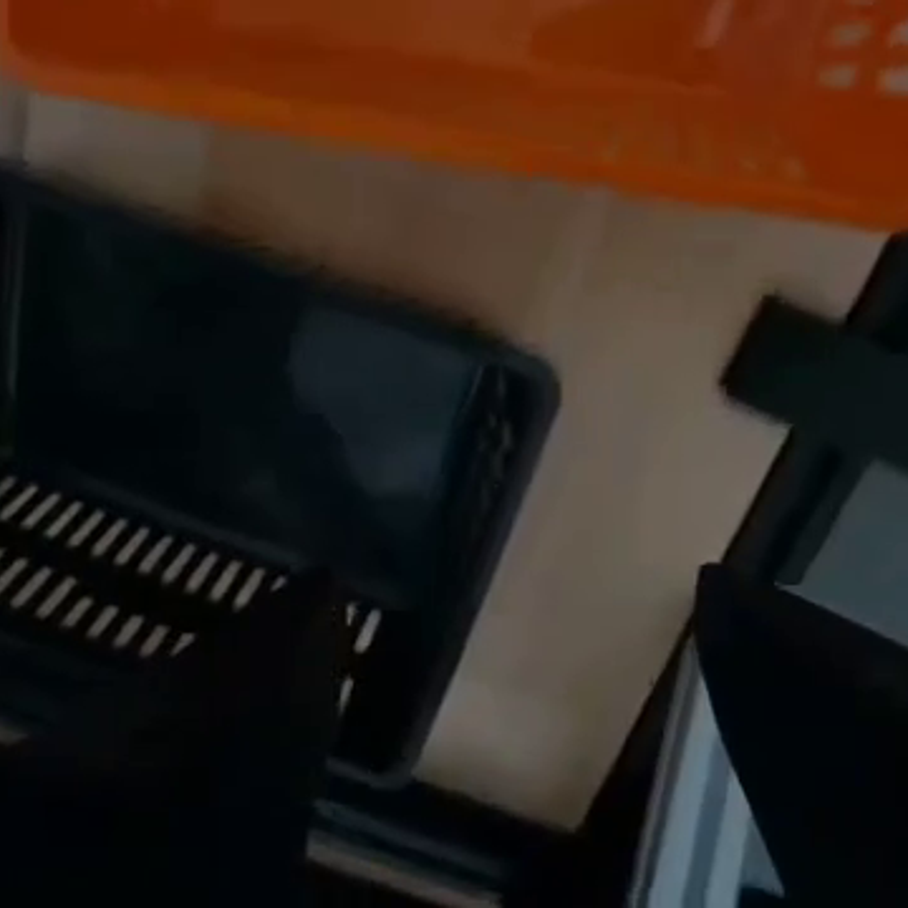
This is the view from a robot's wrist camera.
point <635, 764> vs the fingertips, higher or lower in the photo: Lower
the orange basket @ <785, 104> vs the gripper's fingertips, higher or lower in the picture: Higher
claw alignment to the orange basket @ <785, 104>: Right: 55 mm, up: 67 mm
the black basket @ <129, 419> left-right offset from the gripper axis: Left: 103 mm
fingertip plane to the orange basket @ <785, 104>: 80 mm
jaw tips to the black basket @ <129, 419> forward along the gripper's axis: 124 mm
